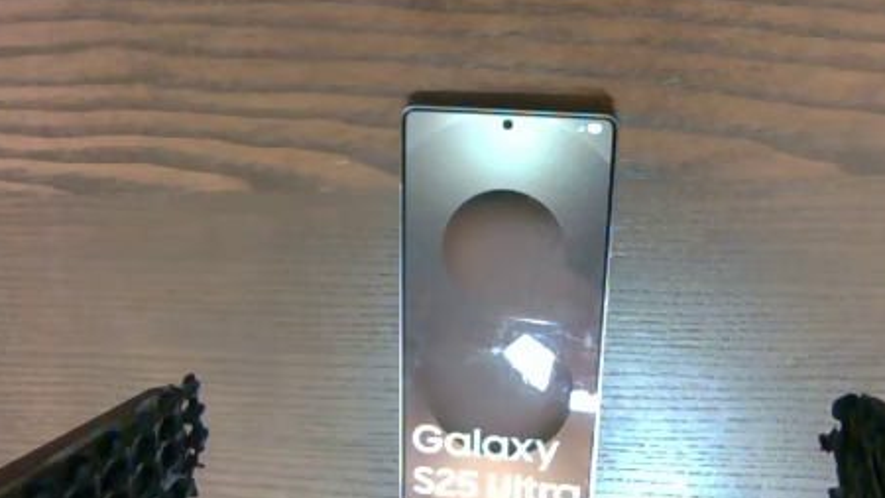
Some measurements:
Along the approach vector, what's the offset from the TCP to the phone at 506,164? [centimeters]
14.0 cm

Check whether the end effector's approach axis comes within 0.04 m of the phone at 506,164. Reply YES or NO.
YES

